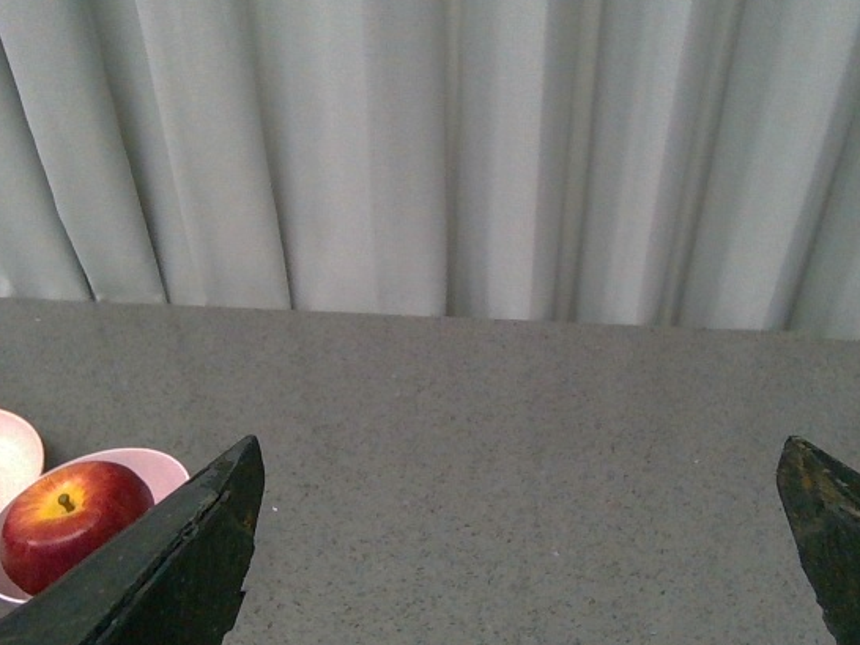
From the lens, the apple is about thirty-five centimetres away.
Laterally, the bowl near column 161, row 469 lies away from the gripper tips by twenty-two centimetres left.
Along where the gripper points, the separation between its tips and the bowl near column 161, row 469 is twenty-five centimetres.
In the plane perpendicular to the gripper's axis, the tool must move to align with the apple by twenty-three centimetres left and twenty centimetres down.
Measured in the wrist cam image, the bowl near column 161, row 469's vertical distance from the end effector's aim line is twenty-five centimetres down.
